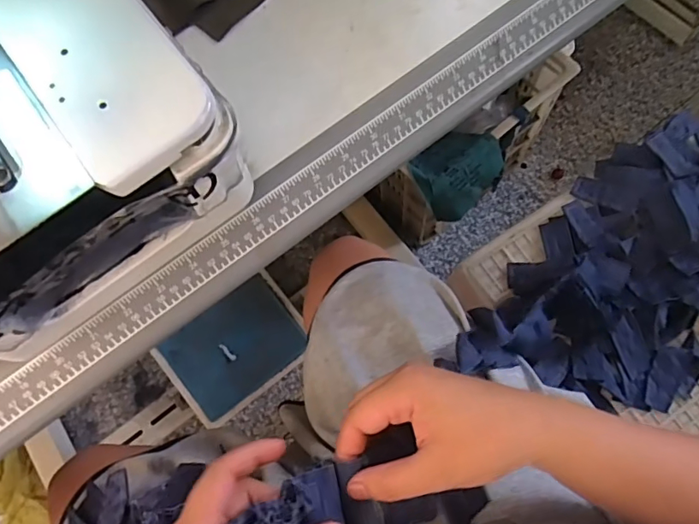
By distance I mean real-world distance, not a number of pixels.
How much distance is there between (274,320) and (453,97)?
71.1 centimetres

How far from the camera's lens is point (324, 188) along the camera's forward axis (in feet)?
1.173

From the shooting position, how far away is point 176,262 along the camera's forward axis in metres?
0.336

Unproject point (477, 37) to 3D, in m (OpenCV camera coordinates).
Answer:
(0.093, -0.164, 0.369)

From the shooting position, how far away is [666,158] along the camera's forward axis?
67.8 centimetres

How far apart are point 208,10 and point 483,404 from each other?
1.119 ft

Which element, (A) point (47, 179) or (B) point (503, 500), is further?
(B) point (503, 500)

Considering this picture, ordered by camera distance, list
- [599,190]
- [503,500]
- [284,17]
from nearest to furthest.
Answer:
[503,500], [284,17], [599,190]

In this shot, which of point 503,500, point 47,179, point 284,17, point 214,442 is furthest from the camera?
point 214,442

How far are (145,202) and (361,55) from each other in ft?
0.646

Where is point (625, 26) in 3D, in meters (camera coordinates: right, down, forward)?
(0.630, -0.536, 1.156)

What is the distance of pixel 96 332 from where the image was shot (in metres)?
0.330

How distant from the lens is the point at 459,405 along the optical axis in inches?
10.77

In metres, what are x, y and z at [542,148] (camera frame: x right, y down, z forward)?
(0.423, -0.249, 1.110)

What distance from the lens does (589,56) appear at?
3.820 ft

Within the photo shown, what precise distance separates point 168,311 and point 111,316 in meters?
0.035

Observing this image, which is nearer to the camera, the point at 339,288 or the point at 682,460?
the point at 682,460

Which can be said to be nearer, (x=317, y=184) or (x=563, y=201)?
(x=317, y=184)

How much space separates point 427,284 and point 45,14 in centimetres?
39.9

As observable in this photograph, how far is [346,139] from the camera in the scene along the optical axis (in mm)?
353

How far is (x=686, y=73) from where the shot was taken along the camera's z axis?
1129 millimetres

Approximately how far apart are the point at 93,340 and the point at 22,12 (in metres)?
0.192

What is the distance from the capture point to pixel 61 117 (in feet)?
0.781
